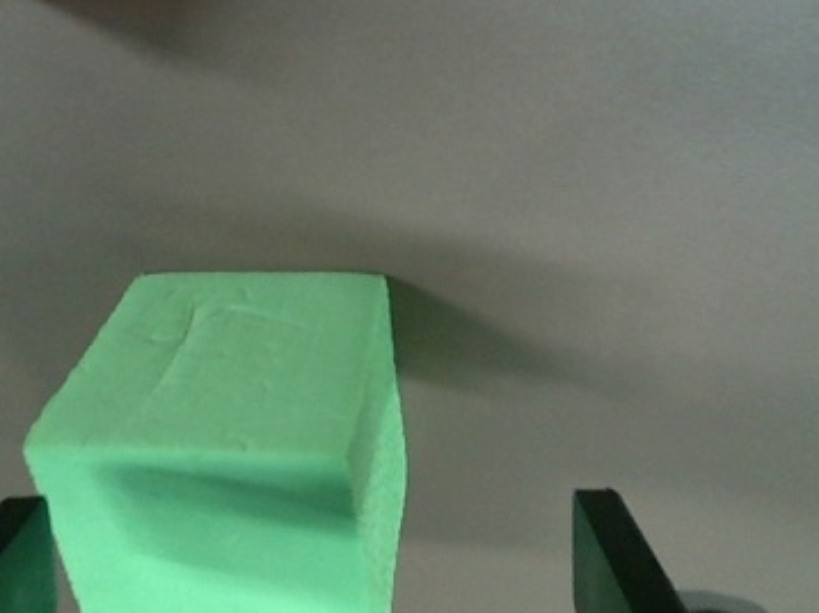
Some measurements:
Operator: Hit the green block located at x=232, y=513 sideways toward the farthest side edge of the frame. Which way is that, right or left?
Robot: Right.
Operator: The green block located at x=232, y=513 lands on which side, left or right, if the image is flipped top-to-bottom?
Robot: Left.
